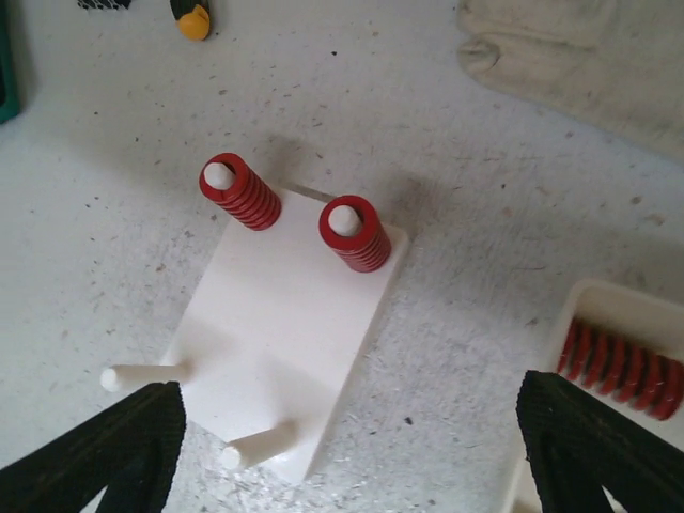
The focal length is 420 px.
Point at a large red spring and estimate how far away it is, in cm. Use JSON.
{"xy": [642, 378], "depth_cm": 18.5}
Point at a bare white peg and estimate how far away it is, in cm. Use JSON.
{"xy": [118, 378], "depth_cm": 20.7}
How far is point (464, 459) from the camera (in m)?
0.221
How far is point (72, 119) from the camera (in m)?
0.372
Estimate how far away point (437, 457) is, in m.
0.224
